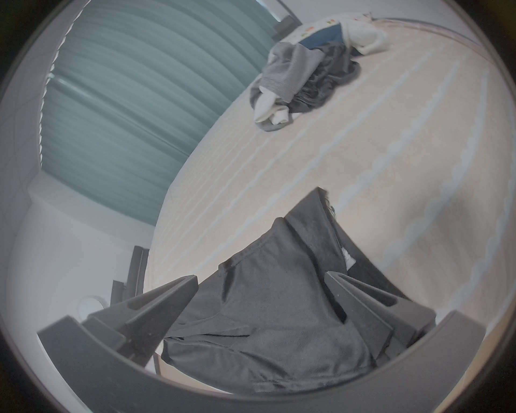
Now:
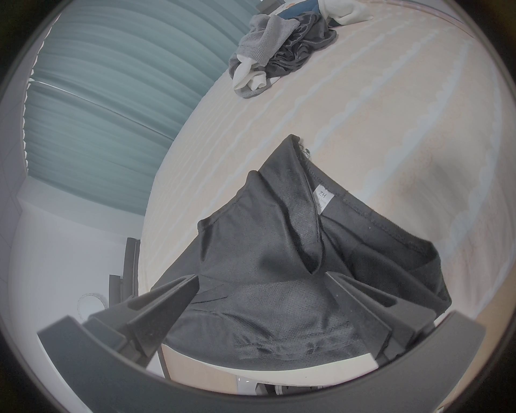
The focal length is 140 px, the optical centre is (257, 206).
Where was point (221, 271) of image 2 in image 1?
[241, 313]
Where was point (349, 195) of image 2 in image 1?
[369, 263]
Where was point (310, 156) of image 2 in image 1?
[334, 214]
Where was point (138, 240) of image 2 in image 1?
[145, 250]
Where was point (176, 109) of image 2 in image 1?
[192, 125]
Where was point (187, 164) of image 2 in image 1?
[203, 189]
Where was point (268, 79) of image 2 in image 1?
[290, 114]
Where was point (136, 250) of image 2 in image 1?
[142, 259]
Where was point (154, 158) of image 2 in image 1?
[168, 171]
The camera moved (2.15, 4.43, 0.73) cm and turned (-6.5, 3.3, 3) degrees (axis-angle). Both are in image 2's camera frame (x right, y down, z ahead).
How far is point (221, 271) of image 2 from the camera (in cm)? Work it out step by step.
Match in image 1: (241, 313)
Lens distortion: too large to triangulate
Estimated depth: about 16.7 cm
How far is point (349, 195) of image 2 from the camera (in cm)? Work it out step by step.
Match in image 1: (369, 263)
Lens distortion: too large to triangulate
Estimated depth: about 10.6 cm
